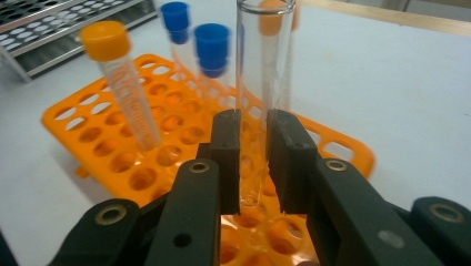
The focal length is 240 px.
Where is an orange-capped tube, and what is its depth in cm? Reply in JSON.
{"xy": [103, 36], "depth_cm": 10.9}
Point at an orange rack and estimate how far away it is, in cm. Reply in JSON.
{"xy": [266, 239], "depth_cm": 12.3}
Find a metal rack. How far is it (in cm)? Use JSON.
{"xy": [56, 26], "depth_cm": 34.6}
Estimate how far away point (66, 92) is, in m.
0.31
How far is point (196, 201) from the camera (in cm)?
6.0
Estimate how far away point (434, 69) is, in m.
0.28
